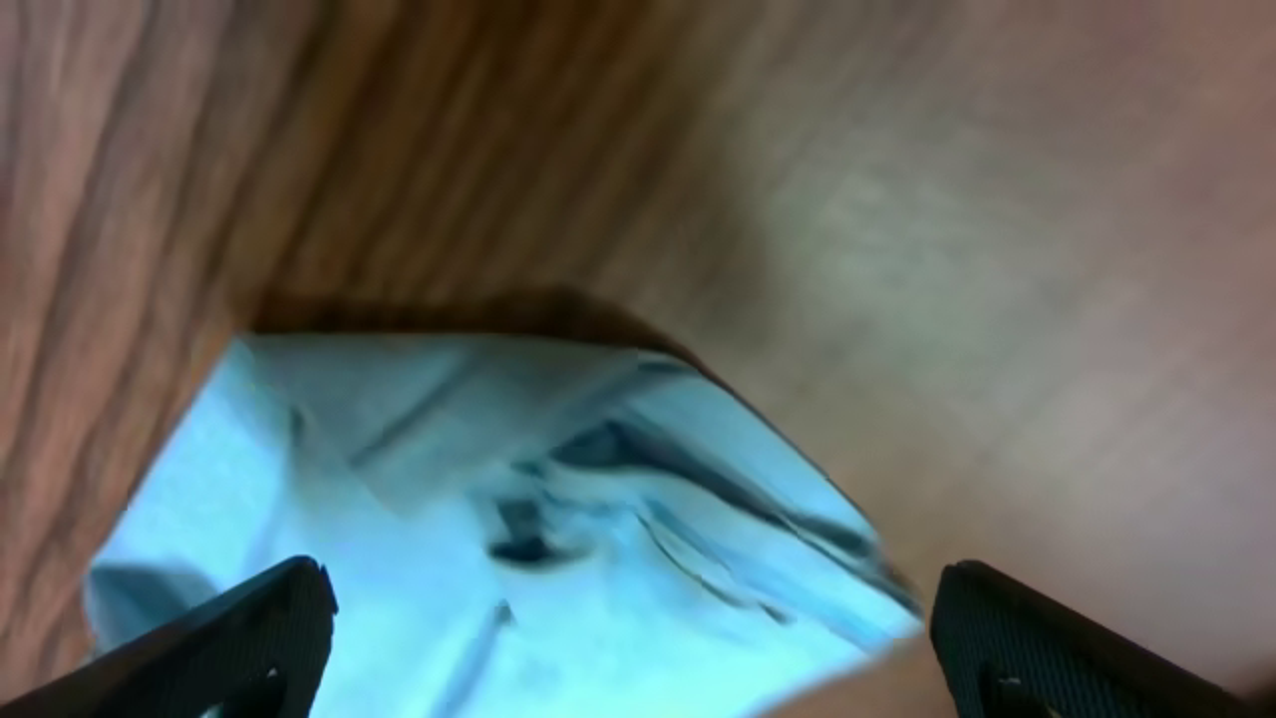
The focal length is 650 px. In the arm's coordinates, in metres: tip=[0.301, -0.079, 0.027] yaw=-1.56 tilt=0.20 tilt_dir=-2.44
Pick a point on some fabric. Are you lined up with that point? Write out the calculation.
Fabric: at (595, 555)
Going straight down, the gripper lands at: (609, 439)
Gap right in the picture: about -0.003 m
Gap up in the picture: about -0.030 m
Picture right, in the arm's axes = (cos(yaw), sin(yaw)) = (cos(-1.56), sin(-1.56)) = (0.011, -1.000)
Picture up, in the arm's axes = (-sin(yaw), cos(yaw)) = (1.000, 0.011)
Move = gap right * picture right + gap up * picture up = -0.003 * (0.011, -1.000) + (-0.030) * (1.000, 0.011) = (-0.030, 0.003) m
Goal = tip + move = (0.301, -0.079) + (-0.030, 0.003) = (0.271, -0.076) m
Distance to move = sqrt((-0.030)^2 + 0.003^2) = 0.030 m
Lined up (within 0.02 m)? 0.030 >= 0.02, so no
